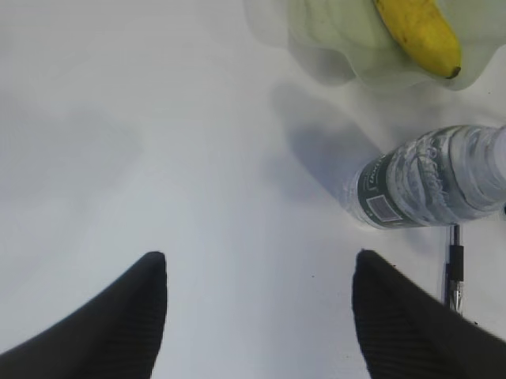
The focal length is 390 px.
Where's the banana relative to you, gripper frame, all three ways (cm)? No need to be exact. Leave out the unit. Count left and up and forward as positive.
(-13, 8, 26)
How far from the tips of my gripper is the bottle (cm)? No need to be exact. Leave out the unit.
14
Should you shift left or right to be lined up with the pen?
right
